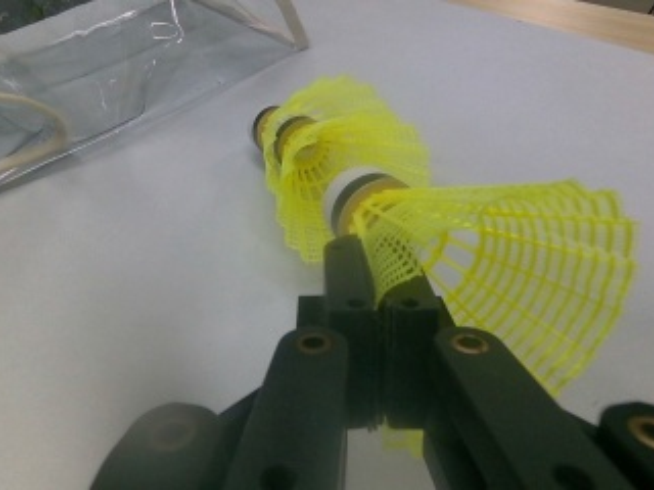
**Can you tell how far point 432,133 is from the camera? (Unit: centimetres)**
24.3 centimetres.

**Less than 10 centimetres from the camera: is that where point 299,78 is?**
No.

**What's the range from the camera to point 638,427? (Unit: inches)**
2.1 inches.

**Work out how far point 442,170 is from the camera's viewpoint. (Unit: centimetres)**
22.2 centimetres.

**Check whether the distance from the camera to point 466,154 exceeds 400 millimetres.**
No.

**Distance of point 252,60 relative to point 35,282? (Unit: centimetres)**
21.1 centimetres.

